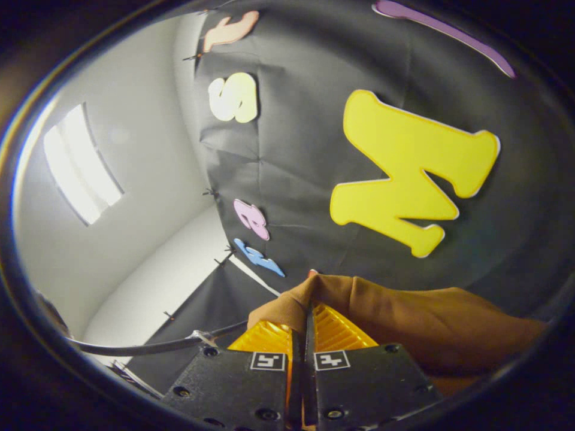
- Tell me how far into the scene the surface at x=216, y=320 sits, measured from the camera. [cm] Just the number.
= 102.8
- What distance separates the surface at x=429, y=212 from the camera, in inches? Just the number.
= 12.1
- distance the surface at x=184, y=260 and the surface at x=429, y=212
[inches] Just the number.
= 74.9
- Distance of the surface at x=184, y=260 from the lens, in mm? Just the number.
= 1621
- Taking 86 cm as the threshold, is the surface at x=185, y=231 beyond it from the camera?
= Yes
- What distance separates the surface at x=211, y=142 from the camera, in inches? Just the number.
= 27.9
